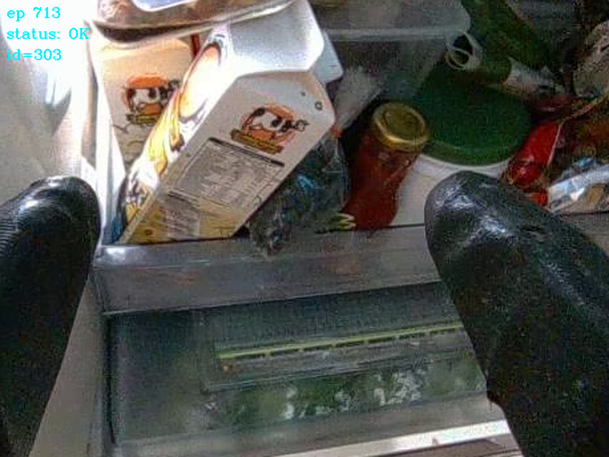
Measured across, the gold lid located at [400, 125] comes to 4 cm.
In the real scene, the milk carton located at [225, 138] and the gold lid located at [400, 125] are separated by 12 cm, point to point.
